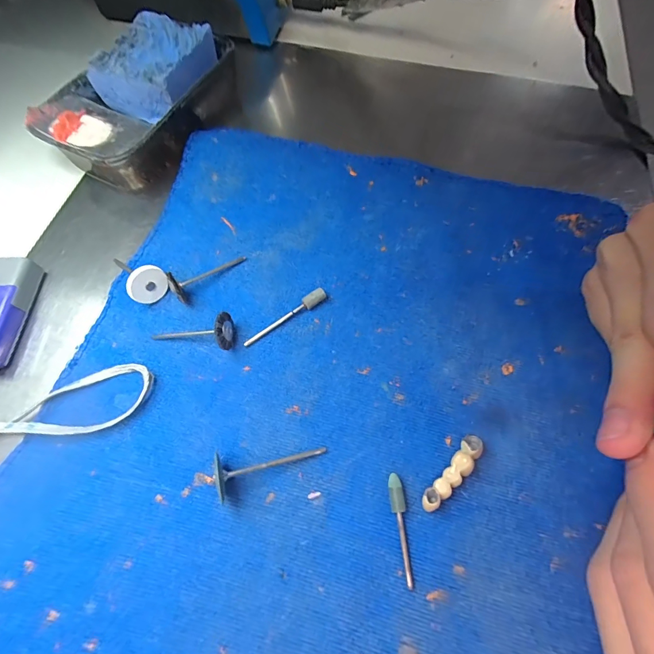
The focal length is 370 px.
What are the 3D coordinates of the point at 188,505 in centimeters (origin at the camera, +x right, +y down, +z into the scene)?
(-5.9, 7.6, 16.0)

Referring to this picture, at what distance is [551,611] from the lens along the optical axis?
14.3 cm

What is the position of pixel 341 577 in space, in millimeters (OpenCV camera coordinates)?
(6, 100, 149)

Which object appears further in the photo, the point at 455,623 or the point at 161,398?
the point at 161,398

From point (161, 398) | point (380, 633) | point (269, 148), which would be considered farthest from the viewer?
point (269, 148)

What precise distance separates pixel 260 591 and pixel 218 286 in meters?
0.141

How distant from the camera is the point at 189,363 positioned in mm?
185

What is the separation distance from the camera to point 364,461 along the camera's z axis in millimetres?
165

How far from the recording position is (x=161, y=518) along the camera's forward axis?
158 millimetres

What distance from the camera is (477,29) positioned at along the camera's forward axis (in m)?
0.288

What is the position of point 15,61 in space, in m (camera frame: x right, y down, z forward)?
(-0.262, -0.224, 0.310)

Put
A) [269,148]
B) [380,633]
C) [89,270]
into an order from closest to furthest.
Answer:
[380,633] < [89,270] < [269,148]

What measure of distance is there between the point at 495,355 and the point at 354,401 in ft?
0.249

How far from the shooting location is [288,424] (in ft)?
0.564

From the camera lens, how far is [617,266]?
162 mm

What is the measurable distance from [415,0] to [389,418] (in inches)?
11.45

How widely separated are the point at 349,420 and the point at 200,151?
0.623 feet

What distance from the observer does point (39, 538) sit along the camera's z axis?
0.511ft

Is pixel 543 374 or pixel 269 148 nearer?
pixel 543 374

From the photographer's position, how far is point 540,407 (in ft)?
0.574

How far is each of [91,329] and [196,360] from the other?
0.060m

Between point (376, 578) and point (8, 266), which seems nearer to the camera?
point (376, 578)

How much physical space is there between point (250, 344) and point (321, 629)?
4.74 inches
